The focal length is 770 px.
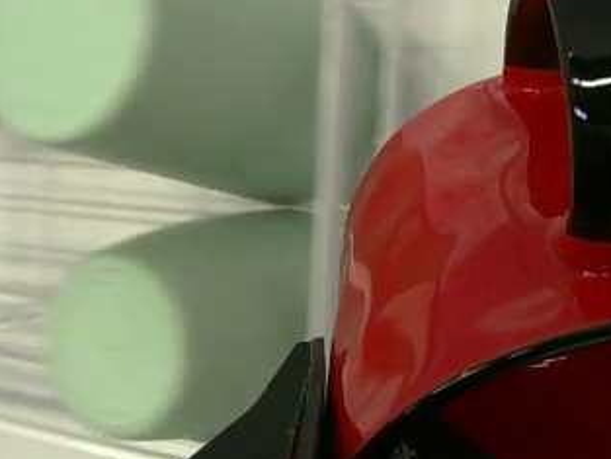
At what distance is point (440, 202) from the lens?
0.365ft

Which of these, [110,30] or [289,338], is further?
[289,338]

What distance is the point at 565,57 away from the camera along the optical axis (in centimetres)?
8.3

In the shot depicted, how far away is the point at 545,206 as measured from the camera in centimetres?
9.9

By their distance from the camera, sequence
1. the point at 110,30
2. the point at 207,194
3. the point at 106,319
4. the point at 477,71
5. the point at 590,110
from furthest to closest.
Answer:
the point at 207,194 → the point at 477,71 → the point at 106,319 → the point at 110,30 → the point at 590,110

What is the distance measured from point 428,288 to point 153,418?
0.418 ft

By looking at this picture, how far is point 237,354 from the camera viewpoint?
21.3 cm

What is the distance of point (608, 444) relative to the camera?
0.419ft

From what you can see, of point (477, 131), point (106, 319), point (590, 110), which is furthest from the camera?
point (106, 319)

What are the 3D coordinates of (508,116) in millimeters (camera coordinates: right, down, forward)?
(32, -18, 121)

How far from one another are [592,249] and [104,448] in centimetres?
36.5

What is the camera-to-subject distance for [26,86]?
0.628ft

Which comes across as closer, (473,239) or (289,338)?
(473,239)

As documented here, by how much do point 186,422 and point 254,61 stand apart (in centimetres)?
9.9

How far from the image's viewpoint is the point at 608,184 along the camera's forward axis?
3.29 inches

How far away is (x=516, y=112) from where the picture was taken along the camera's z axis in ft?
0.399

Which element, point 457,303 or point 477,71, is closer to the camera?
point 457,303

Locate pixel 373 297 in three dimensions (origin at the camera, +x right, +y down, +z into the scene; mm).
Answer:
(10, 10, 108)

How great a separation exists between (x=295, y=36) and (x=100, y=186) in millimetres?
210

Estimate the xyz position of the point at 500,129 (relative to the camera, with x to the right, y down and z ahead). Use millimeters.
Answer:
(31, -16, 119)

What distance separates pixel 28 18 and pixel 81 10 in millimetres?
16

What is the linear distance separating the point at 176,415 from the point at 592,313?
0.473ft

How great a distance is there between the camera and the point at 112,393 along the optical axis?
0.211 m
